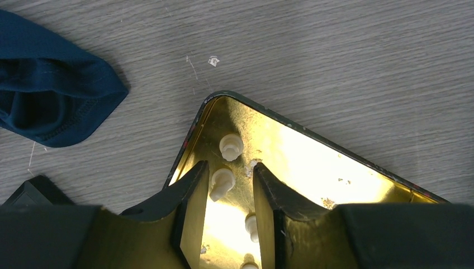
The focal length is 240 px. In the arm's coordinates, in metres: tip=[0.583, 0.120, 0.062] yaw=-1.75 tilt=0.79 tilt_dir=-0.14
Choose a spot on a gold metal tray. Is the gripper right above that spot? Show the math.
Gold metal tray: at (320, 169)
Going straight down, the gripper lands at: (231, 158)
Error right in the picture ~ 0.068 m
Error up in the picture ~ -0.009 m
Picture right, in the arm's axes = (cos(yaw), sin(yaw)) = (cos(-1.75), sin(-1.75)) = (-0.178, -0.984)
Picture up, in the arm's axes = (-sin(yaw), cos(yaw)) = (0.984, -0.178)
Move = error right * picture right + error up * picture up = 0.068 * (-0.178, -0.984) + (-0.009) * (0.984, -0.178) = (-0.021, -0.065) m
Target = tip + move = (0.583, 0.120) + (-0.021, -0.065) = (0.562, 0.055) m
Distance to move = sqrt((-0.021)**2 + (-0.065)**2) = 0.068 m
Lined up (within 0.02 m)? 0.068 >= 0.02, so no
